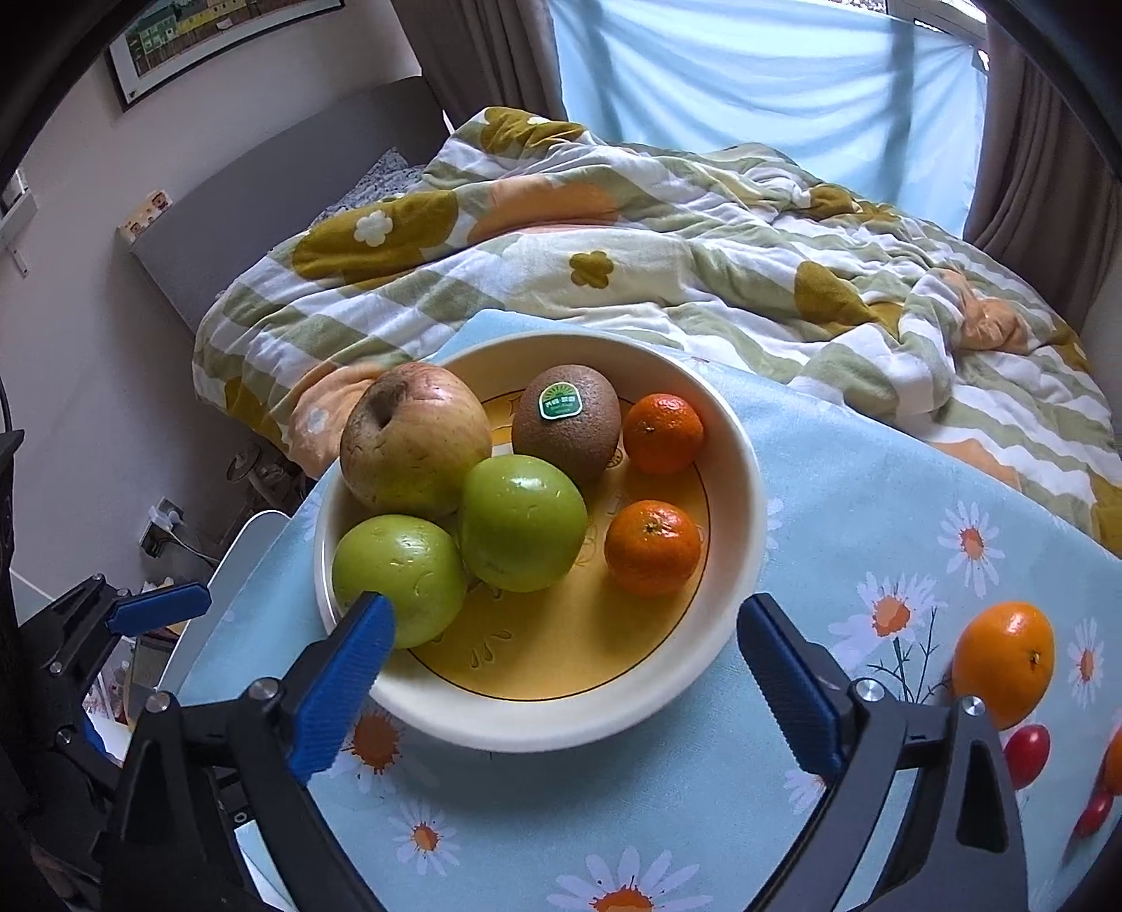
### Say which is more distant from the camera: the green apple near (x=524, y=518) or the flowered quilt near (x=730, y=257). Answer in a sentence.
Measured from the camera, the farther of the green apple near (x=524, y=518) and the flowered quilt near (x=730, y=257) is the flowered quilt.

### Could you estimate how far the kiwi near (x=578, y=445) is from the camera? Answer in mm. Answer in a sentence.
The z-distance from the camera to the kiwi near (x=578, y=445) is 178 mm.

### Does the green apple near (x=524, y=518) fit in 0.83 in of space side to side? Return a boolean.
False

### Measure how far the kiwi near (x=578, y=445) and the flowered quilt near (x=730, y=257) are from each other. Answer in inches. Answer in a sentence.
distance from the kiwi near (x=578, y=445) to the flowered quilt near (x=730, y=257) is roughly 20.7 in

